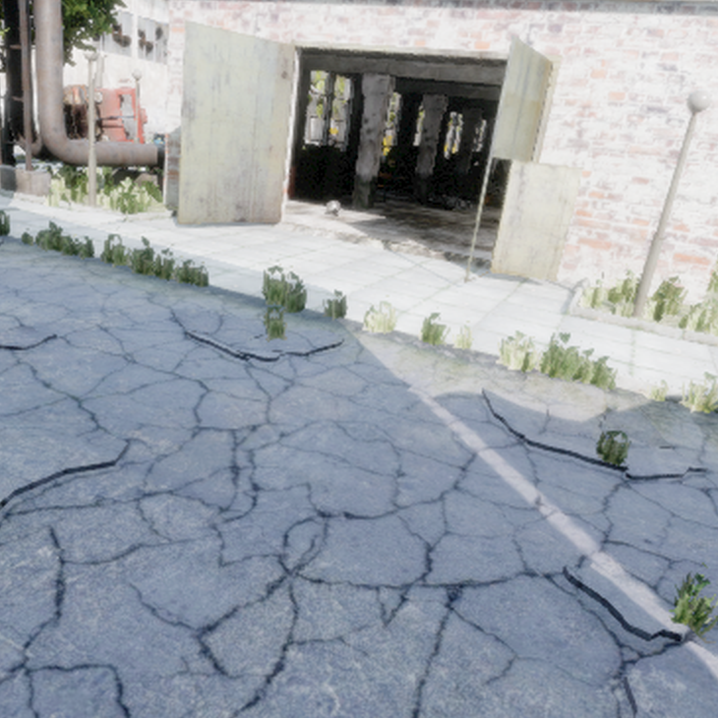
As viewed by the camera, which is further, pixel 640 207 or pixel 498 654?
pixel 640 207

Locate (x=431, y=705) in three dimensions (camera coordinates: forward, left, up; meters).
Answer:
(2.80, -0.31, -1.52)

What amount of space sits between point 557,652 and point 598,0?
11855 millimetres

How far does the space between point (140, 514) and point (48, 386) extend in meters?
2.09

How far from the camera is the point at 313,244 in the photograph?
13341 mm

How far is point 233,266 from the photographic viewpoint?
10422 millimetres

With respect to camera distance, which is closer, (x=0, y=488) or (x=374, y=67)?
(x=0, y=488)

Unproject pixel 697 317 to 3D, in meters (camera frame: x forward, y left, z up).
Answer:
(10.13, -5.19, 0.64)

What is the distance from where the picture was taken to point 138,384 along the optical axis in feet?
18.0

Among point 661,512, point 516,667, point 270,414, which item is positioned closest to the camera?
point 516,667

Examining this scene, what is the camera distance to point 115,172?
1859 centimetres

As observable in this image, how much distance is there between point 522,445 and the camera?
5.44 metres

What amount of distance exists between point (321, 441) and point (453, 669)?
2.25 metres

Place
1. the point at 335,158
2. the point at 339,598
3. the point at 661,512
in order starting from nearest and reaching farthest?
the point at 339,598 < the point at 661,512 < the point at 335,158

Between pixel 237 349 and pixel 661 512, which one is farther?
pixel 237 349

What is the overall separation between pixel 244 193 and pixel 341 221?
333 centimetres

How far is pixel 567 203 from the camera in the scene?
11588mm

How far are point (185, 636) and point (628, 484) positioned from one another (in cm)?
360

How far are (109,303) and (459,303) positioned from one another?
523 cm

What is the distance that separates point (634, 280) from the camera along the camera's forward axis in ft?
39.2

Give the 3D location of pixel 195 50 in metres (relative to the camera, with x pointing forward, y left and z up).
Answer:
(12.09, 3.23, 6.05)

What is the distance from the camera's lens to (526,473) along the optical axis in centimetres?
498

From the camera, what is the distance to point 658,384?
703 centimetres
